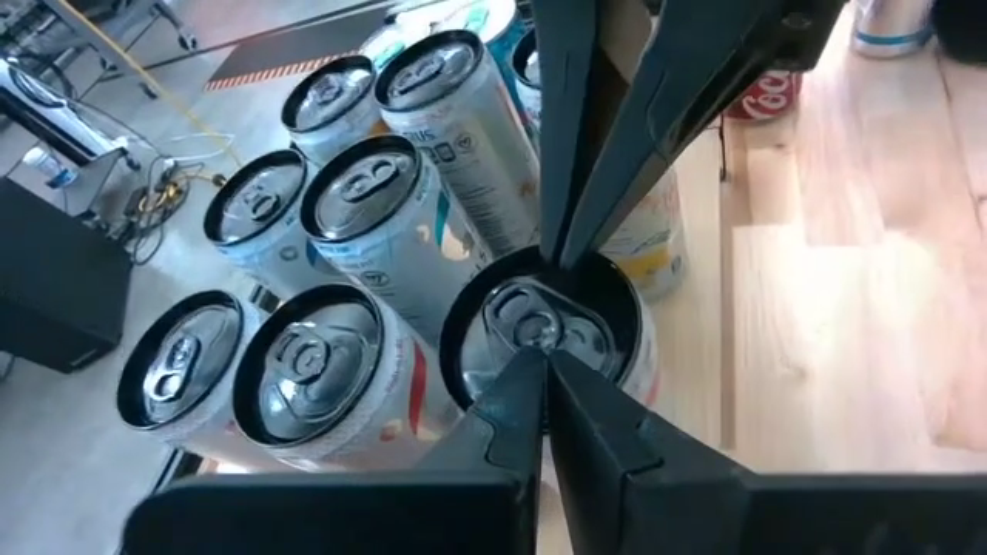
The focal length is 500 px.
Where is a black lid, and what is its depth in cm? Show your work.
Pixel: (255, 198)
Endpoints: (207, 237), (303, 157)
Apparent size = sqrt((303 - 207)**2 + (237 - 157)**2) = 125 px
Actual size ~ 5.4 cm
Distance from the camera = focal length * actual size / apparent size = 500 * 5.4 / 125 = 21.6 cm
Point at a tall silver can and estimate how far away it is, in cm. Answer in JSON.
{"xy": [440, 91], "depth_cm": 21.4}
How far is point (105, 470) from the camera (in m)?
1.692
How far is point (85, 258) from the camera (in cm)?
211.4
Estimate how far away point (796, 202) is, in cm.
34.2
